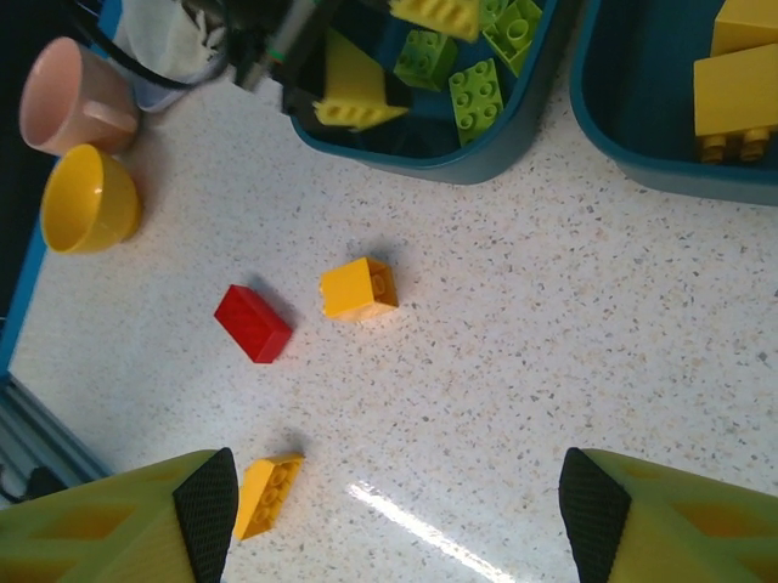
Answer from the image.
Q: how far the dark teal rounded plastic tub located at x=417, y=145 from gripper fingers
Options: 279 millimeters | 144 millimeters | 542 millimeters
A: 279 millimeters
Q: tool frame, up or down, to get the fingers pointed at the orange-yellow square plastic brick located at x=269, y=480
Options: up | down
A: down
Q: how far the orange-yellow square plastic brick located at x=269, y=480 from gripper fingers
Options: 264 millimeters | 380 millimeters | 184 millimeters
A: 264 millimeters
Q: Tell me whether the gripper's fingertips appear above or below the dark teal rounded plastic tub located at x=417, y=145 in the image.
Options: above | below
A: below
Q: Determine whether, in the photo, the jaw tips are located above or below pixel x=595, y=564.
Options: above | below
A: above
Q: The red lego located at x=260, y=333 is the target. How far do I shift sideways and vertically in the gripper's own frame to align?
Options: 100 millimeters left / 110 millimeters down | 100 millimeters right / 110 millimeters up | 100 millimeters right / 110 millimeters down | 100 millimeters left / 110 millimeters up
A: 100 millimeters left / 110 millimeters down
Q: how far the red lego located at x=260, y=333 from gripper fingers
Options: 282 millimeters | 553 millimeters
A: 282 millimeters
